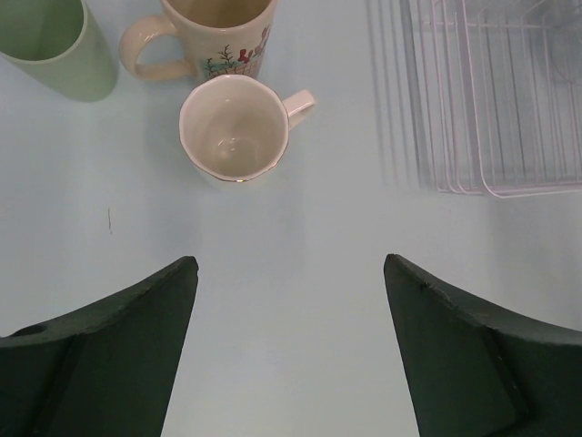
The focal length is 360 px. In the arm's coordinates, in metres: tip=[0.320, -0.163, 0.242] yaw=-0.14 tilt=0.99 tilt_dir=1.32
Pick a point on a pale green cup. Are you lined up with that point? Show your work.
Pale green cup: at (55, 45)
Going straight down, the gripper lands at: (258, 259)
Offset right in the image: about -0.195 m
Offset up in the image: about 0.203 m
Image right, in the arm's axes = (cos(yaw), sin(yaw)) = (cos(-0.14), sin(-0.14)) = (0.990, -0.140)
Image up, in the arm's axes = (-sin(yaw), cos(yaw)) = (0.140, 0.990)
Move = offset right * image right + offset up * image up = -0.195 * (0.990, -0.140) + 0.203 * (0.140, 0.990) = (-0.165, 0.228) m
Goal = tip + move = (0.320, -0.163) + (-0.165, 0.228) = (0.155, 0.065) m
Length of the move = sqrt((-0.165)^2 + 0.228^2) = 0.281 m
Lined up (within 0.02 m)? 0.281 >= 0.02, so no
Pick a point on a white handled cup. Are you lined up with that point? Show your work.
White handled cup: at (235, 127)
Going straight down, the gripper lands at: (258, 259)
Offset right in the image: about -0.025 m
Offset up in the image: about 0.131 m
Image right, in the arm's axes = (cos(yaw), sin(yaw)) = (cos(-0.14), sin(-0.14)) = (0.990, -0.140)
Image up, in the arm's axes = (-sin(yaw), cos(yaw)) = (0.140, 0.990)
Move = offset right * image right + offset up * image up = -0.025 * (0.990, -0.140) + 0.131 * (0.140, 0.990) = (-0.006, 0.133) m
Goal = tip + move = (0.320, -0.163) + (-0.006, 0.133) = (0.314, -0.030) m
Length of the move = sqrt((-0.006)^2 + 0.133^2) = 0.133 m
Lined up (within 0.02 m)? 0.133 >= 0.02, so no
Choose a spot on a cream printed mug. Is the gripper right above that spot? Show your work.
Cream printed mug: at (223, 36)
Going straight down, the gripper lands at: (258, 259)
Offset right in the image: about -0.033 m
Offset up in the image: about 0.161 m
Image right, in the arm's axes = (cos(yaw), sin(yaw)) = (cos(-0.14), sin(-0.14)) = (0.990, -0.140)
Image up, in the arm's axes = (-sin(yaw), cos(yaw)) = (0.140, 0.990)
Move = offset right * image right + offset up * image up = -0.033 * (0.990, -0.140) + 0.161 * (0.140, 0.990) = (-0.010, 0.164) m
Goal = tip + move = (0.320, -0.163) + (-0.010, 0.164) = (0.310, 0.001) m
Length of the move = sqrt((-0.010)^2 + 0.164^2) = 0.164 m
Lined up (within 0.02 m)? 0.164 >= 0.02, so no
